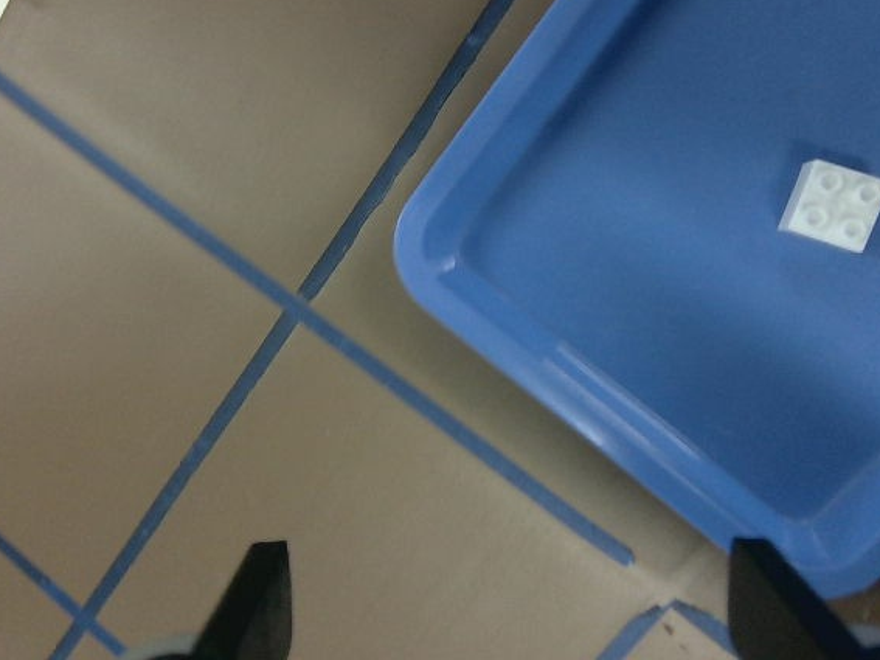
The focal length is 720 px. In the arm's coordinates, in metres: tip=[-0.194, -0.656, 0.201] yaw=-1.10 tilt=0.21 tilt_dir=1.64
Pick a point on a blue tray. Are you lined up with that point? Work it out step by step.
Blue tray: at (758, 368)
Going straight down, the gripper lands at: (561, 403)
Offset right in the image ≈ 0.091 m
Offset up in the image ≈ 0.013 m
Image right, in the arm's axes = (cos(yaw), sin(yaw)) = (cos(-1.10), sin(-1.10)) = (0.454, -0.891)
Image up, in the arm's axes = (-sin(yaw), cos(yaw)) = (0.891, 0.454)
Move = offset right × image right + offset up × image up = 0.091 × (0.454, -0.891) + 0.013 × (0.891, 0.454) = (0.053, -0.075) m
Goal = tip + move = (-0.194, -0.656) + (0.053, -0.075) = (-0.141, -0.731) m
Distance to move = √(0.053² + (-0.075)²) = 0.092 m
Lined up (within 0.02 m)? 0.092 ≥ 0.02, so no
